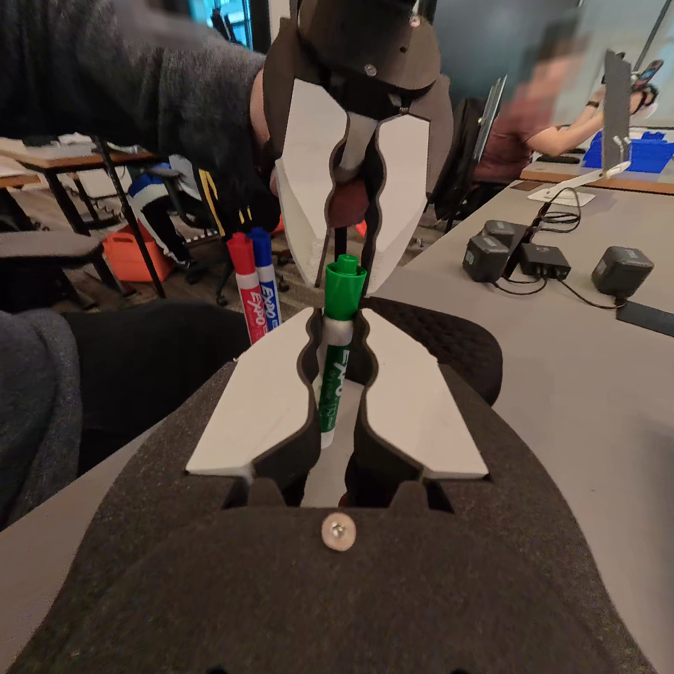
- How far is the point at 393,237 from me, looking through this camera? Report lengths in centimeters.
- 12.8 cm
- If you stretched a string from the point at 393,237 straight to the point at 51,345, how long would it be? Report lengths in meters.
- 0.362 m
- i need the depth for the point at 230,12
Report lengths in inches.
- 129.1 in
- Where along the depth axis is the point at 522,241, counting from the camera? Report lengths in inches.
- 26.4 in
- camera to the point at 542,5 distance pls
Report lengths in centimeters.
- 230.9 cm
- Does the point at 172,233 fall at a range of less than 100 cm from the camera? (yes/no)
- no
